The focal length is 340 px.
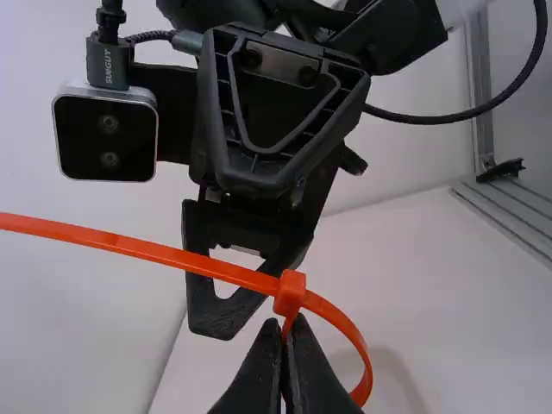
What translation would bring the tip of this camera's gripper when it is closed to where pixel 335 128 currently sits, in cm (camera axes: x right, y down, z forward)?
(1.6, -6.1, 1.4)

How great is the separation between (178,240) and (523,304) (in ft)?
2.30

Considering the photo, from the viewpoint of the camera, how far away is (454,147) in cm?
87.2

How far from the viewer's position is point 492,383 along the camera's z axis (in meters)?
0.40

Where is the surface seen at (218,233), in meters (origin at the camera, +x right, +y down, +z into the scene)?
(-0.030, 0.011, 0.159)

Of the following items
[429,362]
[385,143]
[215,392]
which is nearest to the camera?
[429,362]

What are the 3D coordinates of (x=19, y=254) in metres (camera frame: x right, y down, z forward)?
(-0.324, 0.054, 0.409)

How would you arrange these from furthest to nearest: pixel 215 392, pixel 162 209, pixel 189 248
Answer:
pixel 162 209, pixel 215 392, pixel 189 248

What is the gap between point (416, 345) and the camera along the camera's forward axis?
483 mm

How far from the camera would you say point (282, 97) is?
13.1cm

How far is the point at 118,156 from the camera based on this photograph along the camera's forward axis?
0.16 m

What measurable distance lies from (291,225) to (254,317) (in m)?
0.52

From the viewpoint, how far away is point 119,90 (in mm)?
147

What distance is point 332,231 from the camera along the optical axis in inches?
34.40

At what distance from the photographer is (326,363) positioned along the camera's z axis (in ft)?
0.22

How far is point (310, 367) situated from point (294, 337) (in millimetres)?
13

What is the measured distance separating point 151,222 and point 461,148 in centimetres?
79.1

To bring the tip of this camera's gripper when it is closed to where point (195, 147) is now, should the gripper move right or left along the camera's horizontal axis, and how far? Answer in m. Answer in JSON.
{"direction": "left", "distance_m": 0.041}

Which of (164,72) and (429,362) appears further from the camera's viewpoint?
(429,362)

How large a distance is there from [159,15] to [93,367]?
71.1 cm

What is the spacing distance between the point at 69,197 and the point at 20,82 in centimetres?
18.0

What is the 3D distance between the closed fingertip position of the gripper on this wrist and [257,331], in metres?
0.55

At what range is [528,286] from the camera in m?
0.52

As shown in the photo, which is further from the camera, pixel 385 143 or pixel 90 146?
pixel 385 143

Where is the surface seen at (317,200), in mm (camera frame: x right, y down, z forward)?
(17, -5, 162)

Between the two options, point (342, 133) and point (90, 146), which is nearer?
point (342, 133)

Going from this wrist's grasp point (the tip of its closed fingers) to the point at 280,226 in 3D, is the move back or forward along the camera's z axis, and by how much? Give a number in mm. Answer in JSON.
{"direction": "forward", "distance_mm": 70}
